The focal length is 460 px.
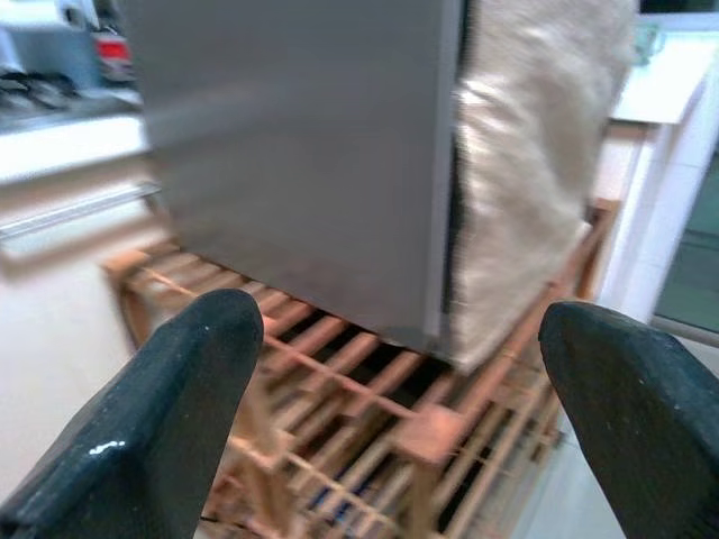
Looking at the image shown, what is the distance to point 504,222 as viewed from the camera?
406 millimetres

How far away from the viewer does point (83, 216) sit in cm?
58.9

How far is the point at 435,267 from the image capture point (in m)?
0.382

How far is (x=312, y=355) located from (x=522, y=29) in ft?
1.171

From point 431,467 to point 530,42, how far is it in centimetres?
35.0

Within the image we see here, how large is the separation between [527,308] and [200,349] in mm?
508

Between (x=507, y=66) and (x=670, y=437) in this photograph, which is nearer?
(x=670, y=437)

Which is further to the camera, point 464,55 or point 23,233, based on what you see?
point 23,233

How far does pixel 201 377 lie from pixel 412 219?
0.320 metres

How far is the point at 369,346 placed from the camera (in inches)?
19.14

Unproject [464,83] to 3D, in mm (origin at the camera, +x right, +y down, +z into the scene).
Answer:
(72, -131, 315)

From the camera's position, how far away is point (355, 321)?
1.635 ft

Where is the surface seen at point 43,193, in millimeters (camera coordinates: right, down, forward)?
(-385, -96, 553)

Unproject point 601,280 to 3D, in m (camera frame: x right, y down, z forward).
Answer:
(0.452, 0.015, 0.850)

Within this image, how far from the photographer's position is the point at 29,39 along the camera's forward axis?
0.807m

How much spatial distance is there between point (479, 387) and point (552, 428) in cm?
73.5

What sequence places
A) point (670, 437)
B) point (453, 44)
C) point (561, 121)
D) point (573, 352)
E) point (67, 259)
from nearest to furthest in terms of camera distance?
point (670, 437)
point (573, 352)
point (453, 44)
point (561, 121)
point (67, 259)

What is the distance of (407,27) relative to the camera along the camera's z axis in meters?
0.316

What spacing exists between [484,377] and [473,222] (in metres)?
0.190

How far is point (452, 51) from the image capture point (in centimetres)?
30.5

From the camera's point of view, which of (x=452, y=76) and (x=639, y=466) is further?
(x=452, y=76)

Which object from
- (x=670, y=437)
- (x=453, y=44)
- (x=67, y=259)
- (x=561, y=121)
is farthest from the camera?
(x=67, y=259)

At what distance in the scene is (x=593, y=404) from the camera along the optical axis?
8.2cm
